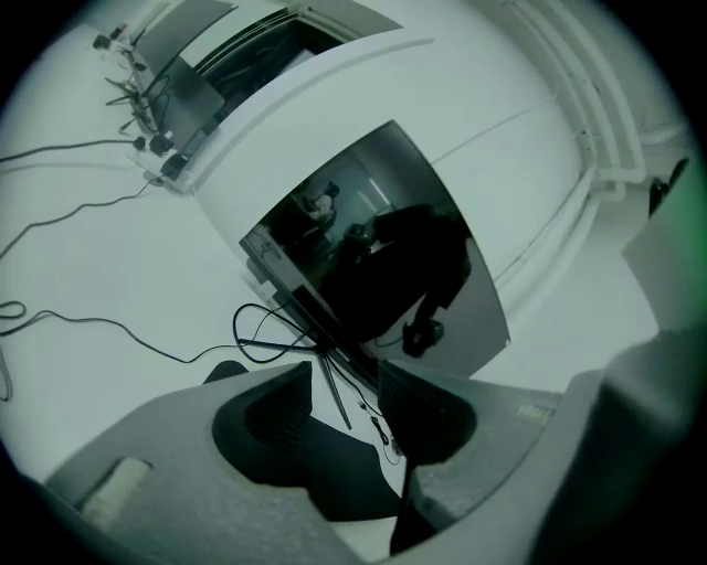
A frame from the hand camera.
**What depth would a depth sensor at the camera report for point x=219, y=152? I need it in mm. Roughly is fine.**
Approximately 383 mm.

**Estimate depth: point x=254, y=219. I need it in mm. Roughly is fine.**
It's roughly 446 mm from the lens.

**I need to know: is point x=220, y=331 over 500 mm from the camera? (yes/no)**
No.

**Which one is closer up, point x=248, y=148 or point x=494, y=265?**
Point x=248, y=148 is the nearer one.

